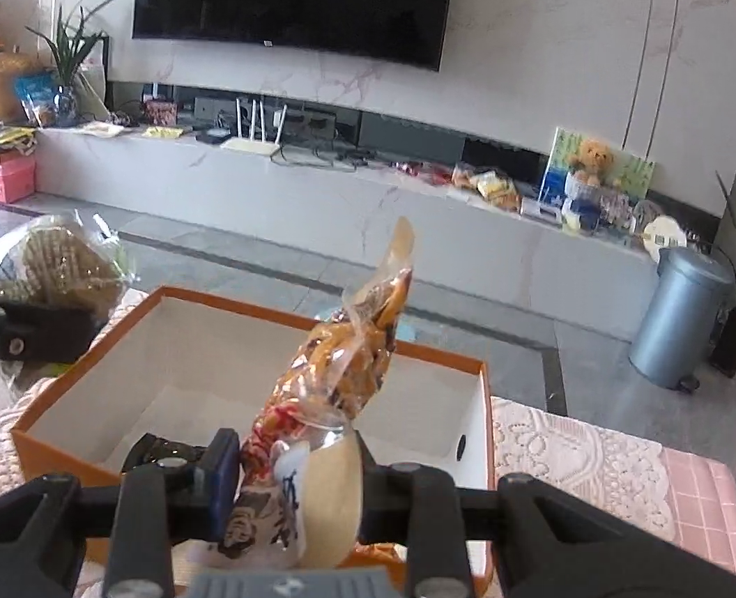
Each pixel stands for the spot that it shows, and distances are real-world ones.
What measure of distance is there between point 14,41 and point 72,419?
2.55 metres

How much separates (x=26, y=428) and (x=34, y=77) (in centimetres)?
221.8

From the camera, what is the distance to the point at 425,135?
5.895ft

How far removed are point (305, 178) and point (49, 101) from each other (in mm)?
1224

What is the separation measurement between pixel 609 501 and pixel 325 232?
1416 mm

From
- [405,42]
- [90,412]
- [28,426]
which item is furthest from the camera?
[405,42]

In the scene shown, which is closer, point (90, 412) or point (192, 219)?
point (90, 412)

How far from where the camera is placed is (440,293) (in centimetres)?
170.4

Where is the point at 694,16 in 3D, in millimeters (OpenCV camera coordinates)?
(1166, -968, 1343)

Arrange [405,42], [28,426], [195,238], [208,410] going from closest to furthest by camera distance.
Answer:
1. [28,426]
2. [208,410]
3. [405,42]
4. [195,238]

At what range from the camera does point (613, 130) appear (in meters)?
1.61

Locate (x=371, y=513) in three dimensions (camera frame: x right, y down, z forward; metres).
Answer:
(0.001, 0.039, 0.090)

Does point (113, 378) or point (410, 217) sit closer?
point (113, 378)

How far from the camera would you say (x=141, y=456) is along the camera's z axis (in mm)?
365

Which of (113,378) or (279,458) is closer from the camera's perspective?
(279,458)

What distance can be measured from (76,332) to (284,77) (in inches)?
72.57

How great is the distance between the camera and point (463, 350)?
142.5 cm

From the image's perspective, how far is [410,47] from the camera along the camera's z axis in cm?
156.2

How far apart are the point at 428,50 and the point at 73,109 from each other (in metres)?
1.45

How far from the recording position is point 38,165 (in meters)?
1.85

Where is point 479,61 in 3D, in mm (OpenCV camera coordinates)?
(398, -799, 1617)

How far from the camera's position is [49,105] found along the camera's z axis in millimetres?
1804

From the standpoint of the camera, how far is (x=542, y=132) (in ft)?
5.52
